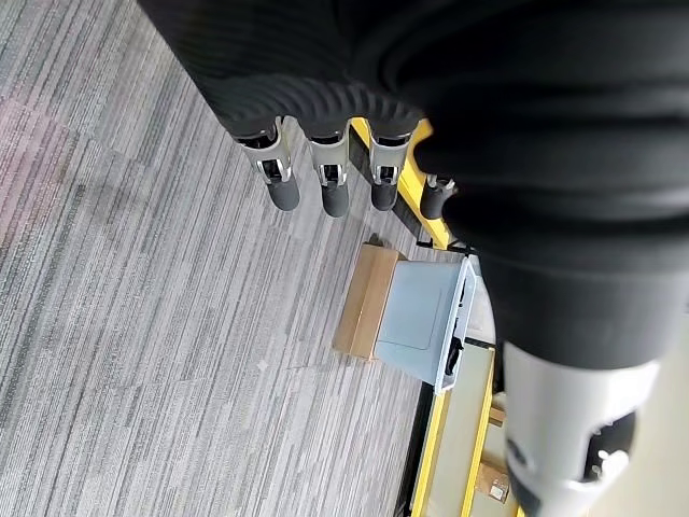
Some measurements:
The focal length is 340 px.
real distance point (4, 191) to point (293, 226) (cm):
53.1
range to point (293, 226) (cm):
86.3
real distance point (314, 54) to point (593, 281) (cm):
6.7
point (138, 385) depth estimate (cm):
60.5
